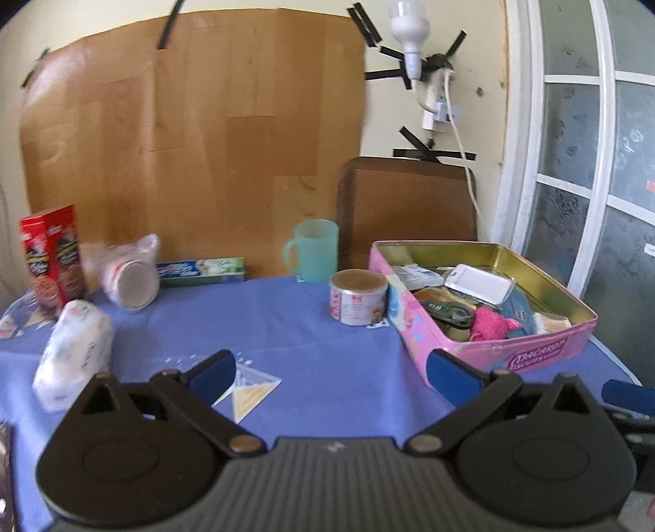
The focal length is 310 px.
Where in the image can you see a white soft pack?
(73, 351)

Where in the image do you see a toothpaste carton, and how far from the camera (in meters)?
(201, 269), 0.503 meters

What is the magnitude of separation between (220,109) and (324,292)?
37.2cm

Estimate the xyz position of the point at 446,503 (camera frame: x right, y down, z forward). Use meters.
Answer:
(0.019, 0.038, 0.040)

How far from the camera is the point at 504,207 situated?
2.218 feet

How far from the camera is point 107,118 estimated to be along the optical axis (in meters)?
0.38

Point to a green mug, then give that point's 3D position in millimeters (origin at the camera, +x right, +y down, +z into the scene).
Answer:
[312,249], at (-37, -52, 514)

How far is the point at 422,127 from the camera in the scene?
0.56m

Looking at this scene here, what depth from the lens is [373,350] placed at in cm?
35.8

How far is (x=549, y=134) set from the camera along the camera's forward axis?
52.8cm

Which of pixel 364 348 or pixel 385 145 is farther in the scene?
pixel 385 145

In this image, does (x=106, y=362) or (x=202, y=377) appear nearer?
(x=202, y=377)

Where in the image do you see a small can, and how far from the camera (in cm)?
(358, 296), 39.1 cm

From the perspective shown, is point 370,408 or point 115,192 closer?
point 370,408

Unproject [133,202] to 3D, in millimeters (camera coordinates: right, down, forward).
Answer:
(-381, -147, 471)

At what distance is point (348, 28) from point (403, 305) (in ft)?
1.69

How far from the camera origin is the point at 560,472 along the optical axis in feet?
0.13

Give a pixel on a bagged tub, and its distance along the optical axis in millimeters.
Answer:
(131,278), 394 millimeters

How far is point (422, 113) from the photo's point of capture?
549mm

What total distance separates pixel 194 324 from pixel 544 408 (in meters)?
0.41

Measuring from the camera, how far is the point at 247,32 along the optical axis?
0.39 metres

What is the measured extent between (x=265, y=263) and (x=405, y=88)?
0.46 metres

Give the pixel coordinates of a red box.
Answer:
(53, 257)
